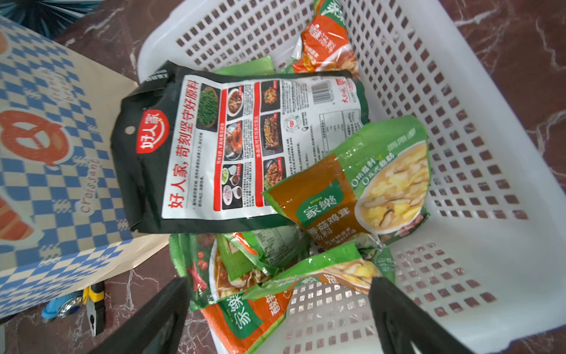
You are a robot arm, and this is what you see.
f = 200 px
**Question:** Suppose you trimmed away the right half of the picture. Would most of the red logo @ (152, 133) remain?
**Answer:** yes

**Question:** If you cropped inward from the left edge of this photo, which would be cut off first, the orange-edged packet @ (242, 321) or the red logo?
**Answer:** the red logo

